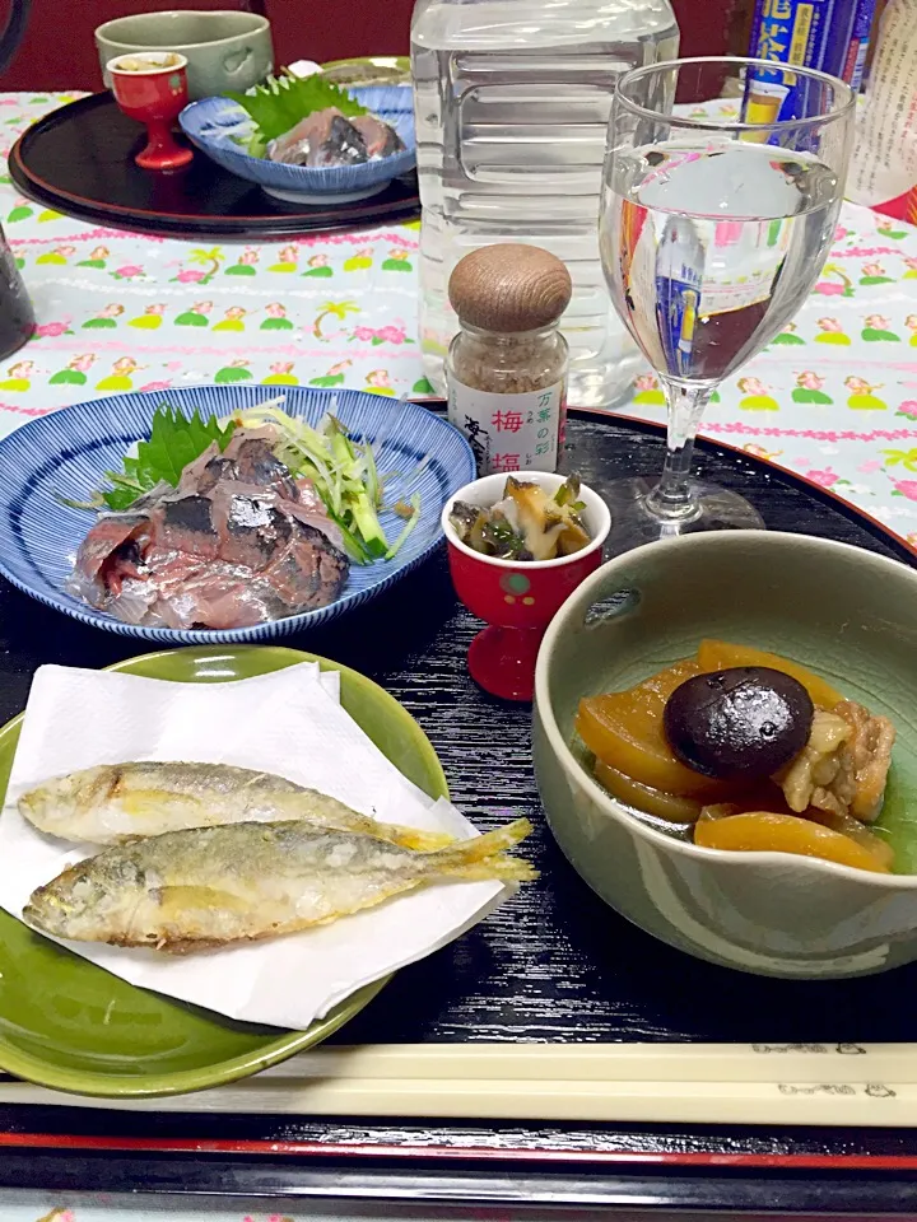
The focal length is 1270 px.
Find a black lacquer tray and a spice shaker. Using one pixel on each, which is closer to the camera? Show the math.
Black lacquer tray: pixel (173, 200), depth: about 70.5 cm
Spice shaker: pixel (510, 355), depth: about 44.9 cm
Comparison: 44.9 < 70.5
Answer: spice shaker
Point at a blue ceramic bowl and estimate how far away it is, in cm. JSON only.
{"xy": [303, 180], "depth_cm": 68.5}
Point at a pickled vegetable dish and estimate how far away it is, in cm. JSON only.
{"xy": [746, 755], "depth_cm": 32.3}
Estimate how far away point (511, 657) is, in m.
0.403
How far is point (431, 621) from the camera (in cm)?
42.6
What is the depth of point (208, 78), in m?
0.767
